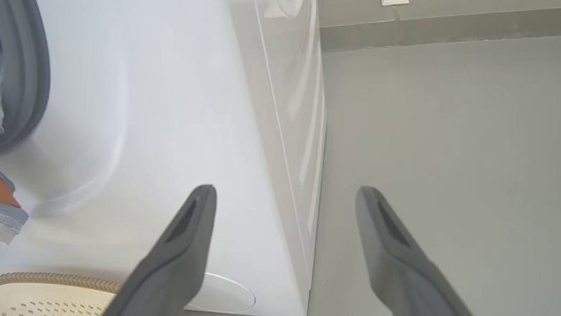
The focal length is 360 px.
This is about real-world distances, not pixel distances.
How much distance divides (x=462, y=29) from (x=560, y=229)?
24.01 inches

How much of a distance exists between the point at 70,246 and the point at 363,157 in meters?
0.501

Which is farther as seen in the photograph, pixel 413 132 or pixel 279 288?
pixel 413 132

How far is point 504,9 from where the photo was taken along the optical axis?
2.907ft

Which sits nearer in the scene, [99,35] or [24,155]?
[99,35]

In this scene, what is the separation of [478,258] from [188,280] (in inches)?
20.30

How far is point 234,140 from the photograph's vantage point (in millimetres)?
252

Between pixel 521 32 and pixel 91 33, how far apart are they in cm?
101.9

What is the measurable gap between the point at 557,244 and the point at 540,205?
2.81 inches

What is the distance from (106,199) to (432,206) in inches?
18.72

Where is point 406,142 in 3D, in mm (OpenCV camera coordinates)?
(246, -29, 687)

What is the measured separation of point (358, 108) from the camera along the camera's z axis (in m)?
0.792

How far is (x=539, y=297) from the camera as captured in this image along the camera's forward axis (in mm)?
436

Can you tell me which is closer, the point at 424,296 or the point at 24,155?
the point at 424,296

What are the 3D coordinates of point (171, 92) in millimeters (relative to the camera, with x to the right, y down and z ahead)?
(-71, -42, 231)

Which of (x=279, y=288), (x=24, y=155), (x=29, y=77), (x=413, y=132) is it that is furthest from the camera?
(x=413, y=132)

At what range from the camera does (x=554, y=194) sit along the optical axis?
544mm

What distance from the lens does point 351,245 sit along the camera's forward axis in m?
0.540

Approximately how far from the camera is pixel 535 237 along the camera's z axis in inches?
19.60

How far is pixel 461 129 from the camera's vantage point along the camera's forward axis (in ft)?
2.254

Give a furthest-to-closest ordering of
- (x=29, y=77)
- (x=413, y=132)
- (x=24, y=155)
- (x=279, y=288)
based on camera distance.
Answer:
(x=413, y=132) > (x=279, y=288) > (x=24, y=155) > (x=29, y=77)

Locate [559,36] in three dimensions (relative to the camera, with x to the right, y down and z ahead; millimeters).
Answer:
(691, -301, 865)

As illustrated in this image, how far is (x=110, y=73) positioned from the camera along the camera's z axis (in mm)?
249
